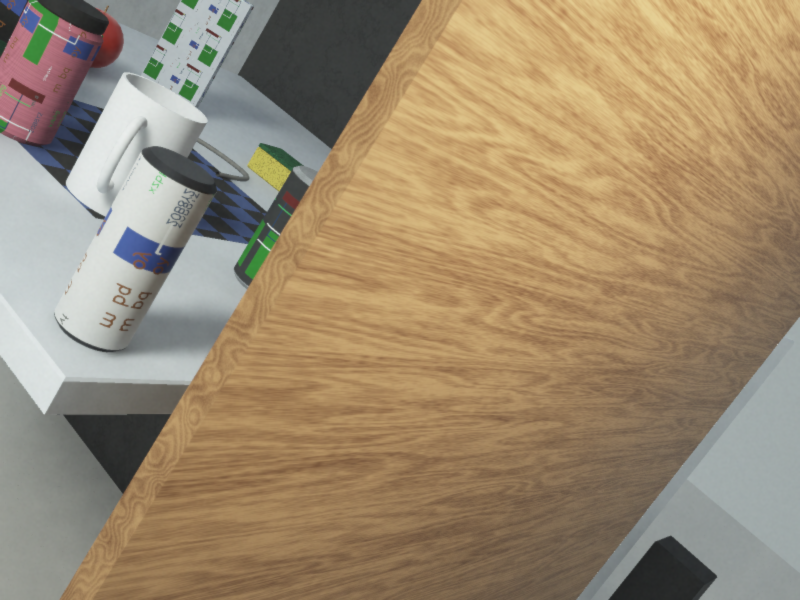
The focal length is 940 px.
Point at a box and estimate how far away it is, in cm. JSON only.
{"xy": [196, 45], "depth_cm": 136.7}
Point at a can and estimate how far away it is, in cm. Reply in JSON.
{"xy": [134, 249], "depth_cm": 59.1}
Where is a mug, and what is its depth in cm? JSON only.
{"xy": [129, 135], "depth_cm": 78.5}
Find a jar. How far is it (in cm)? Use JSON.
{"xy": [46, 66], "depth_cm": 84.9}
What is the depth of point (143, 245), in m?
0.59
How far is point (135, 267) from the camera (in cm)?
59.5
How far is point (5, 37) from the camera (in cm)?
114.5
